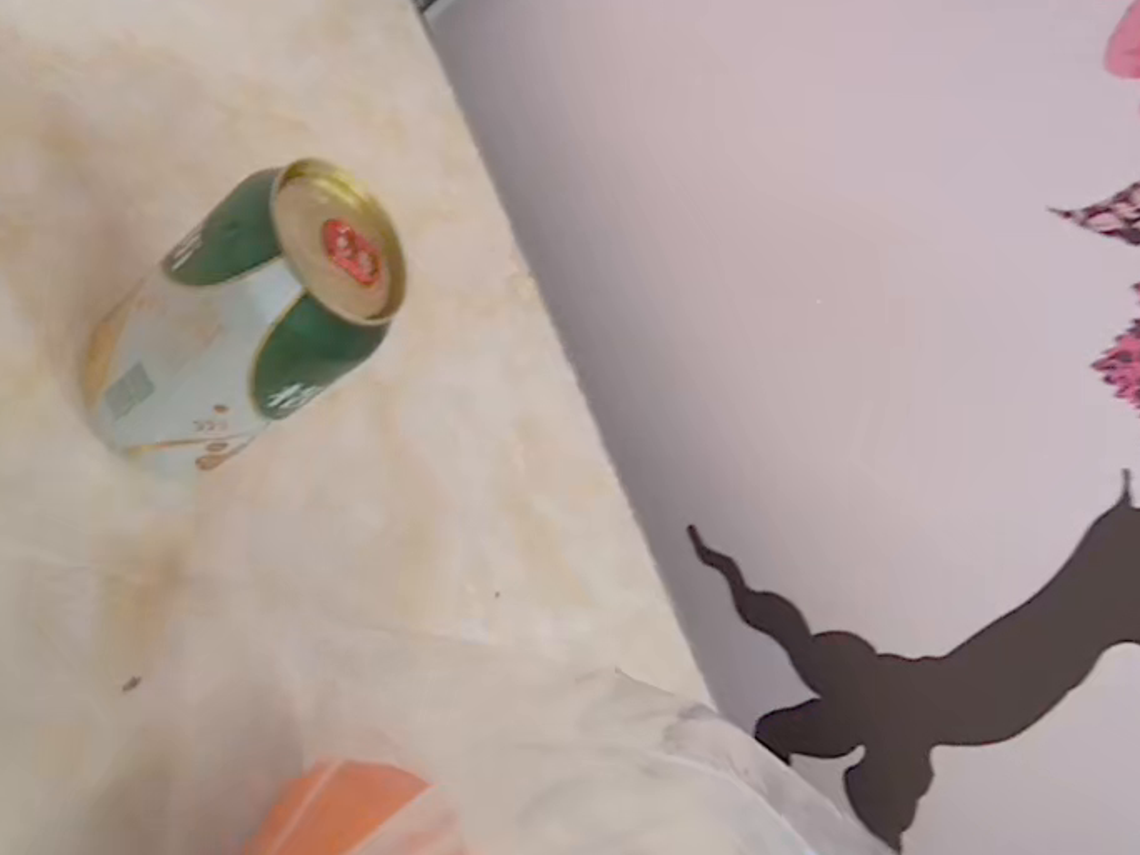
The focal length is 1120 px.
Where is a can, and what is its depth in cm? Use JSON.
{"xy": [269, 297], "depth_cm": 33.3}
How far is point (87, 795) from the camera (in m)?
0.352
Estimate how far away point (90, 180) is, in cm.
43.7
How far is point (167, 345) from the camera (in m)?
0.360
